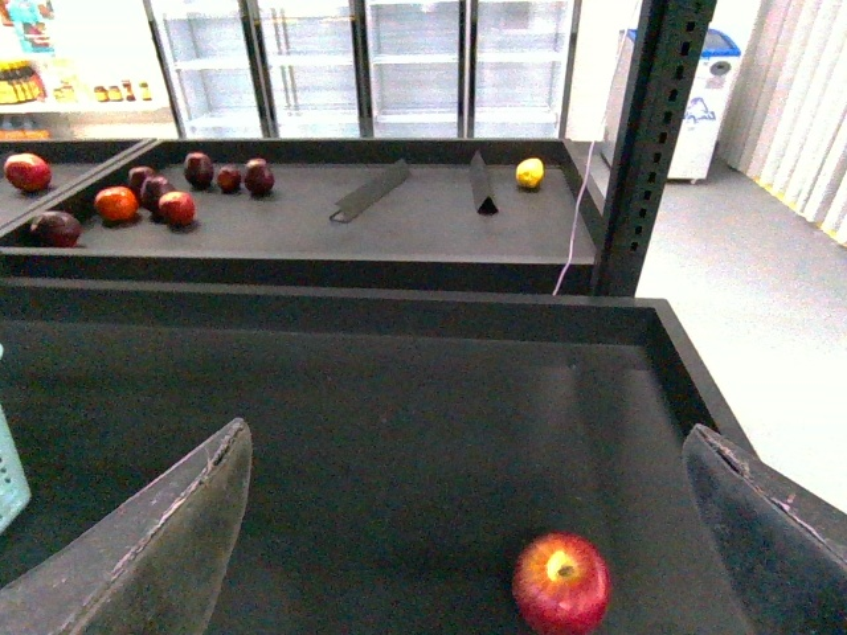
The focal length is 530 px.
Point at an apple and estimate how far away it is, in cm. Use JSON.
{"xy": [560, 582], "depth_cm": 41.7}
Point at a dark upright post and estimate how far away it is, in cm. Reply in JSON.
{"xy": [649, 146], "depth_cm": 65.4}
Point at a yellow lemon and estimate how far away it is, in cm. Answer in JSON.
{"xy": [530, 171], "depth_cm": 132.2}
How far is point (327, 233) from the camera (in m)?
1.136
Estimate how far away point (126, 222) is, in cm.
119.5
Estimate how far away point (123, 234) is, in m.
1.139
